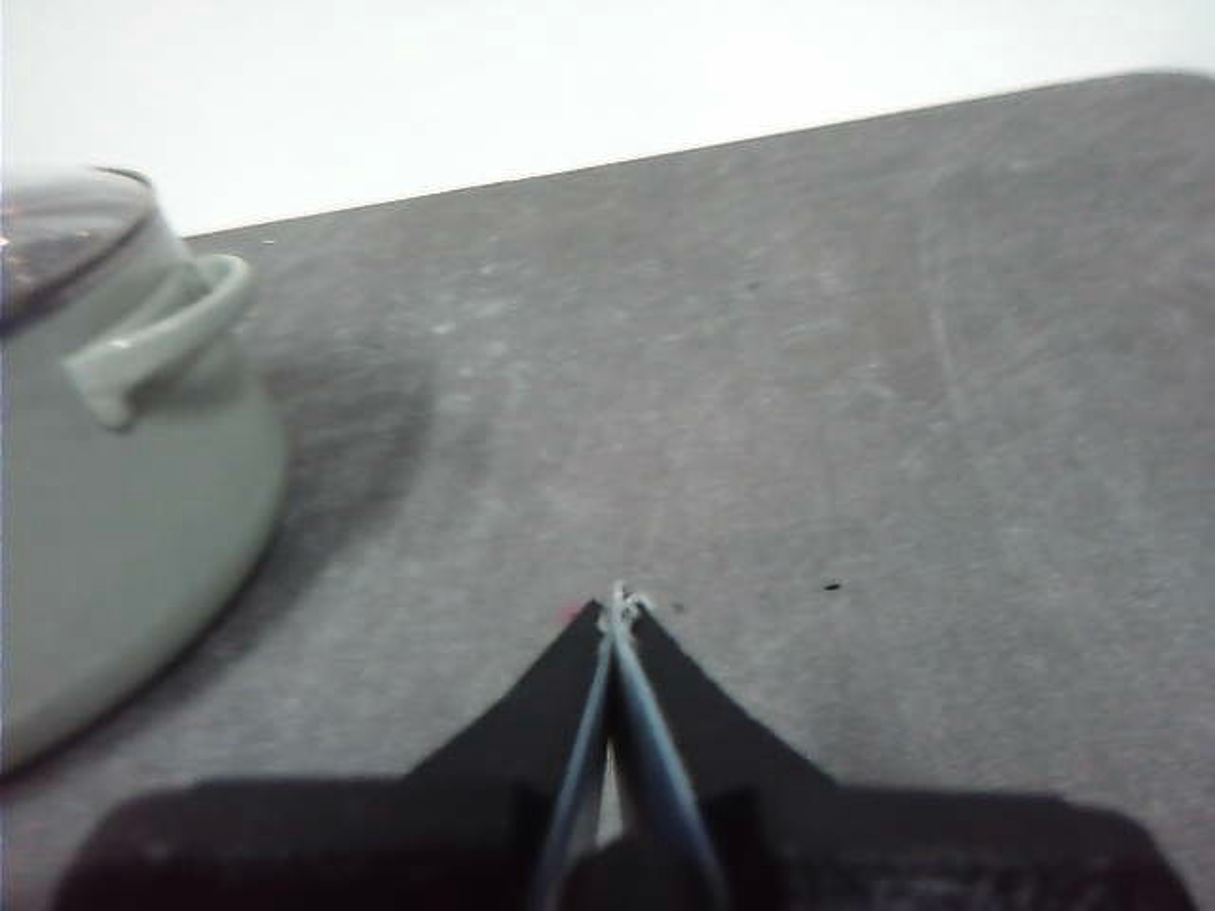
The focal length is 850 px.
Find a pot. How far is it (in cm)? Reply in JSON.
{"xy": [145, 450], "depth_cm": 27.2}
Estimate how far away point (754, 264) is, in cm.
50.9
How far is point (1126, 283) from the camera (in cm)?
41.2
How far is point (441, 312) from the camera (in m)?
0.534
